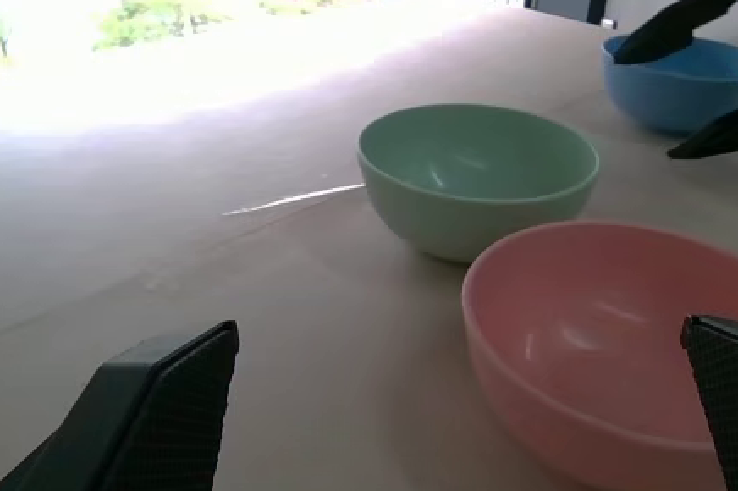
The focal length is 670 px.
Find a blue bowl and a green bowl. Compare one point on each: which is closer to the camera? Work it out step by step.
Blue bowl: pixel (669, 88), depth: about 47.4 cm
Green bowl: pixel (459, 176), depth: about 41.1 cm
Compare the depths: 41.1 < 47.4
Closer: green bowl
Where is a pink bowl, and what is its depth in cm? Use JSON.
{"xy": [576, 305], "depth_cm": 30.9}
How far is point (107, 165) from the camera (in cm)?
45.3
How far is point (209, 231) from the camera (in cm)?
38.3
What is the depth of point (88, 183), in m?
0.431
